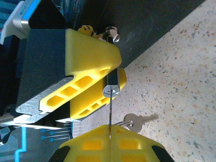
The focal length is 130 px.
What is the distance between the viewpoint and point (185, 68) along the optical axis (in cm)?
11.1

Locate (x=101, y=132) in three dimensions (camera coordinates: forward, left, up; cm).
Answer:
(7.9, 0.4, -3.0)

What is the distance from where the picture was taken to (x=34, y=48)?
0.075m

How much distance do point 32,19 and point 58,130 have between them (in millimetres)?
657

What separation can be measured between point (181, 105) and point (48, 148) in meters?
0.734

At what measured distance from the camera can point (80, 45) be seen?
0.247 feet

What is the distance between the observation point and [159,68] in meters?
0.138

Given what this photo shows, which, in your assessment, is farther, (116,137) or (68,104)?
(68,104)

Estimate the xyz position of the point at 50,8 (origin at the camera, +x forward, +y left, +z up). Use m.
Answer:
(0.143, 0.063, 0.080)

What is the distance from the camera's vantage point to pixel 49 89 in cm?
7.3

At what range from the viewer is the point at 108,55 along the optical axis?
86mm

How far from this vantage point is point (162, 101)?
0.133 m

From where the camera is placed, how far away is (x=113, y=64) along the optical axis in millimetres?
87

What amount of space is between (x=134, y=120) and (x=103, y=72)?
0.102 metres

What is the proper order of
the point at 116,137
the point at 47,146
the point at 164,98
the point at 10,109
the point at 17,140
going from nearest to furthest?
the point at 116,137, the point at 10,109, the point at 164,98, the point at 17,140, the point at 47,146

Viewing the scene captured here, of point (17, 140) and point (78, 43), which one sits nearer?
point (78, 43)
